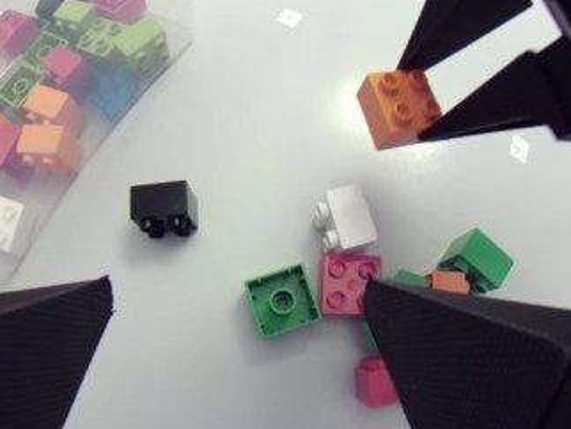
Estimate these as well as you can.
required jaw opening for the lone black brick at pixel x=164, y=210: 3.5 centimeters.
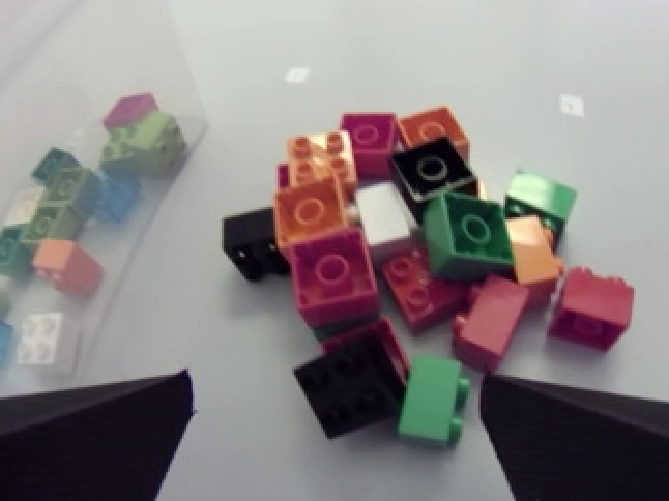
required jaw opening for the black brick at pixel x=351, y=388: 3.5 centimeters.
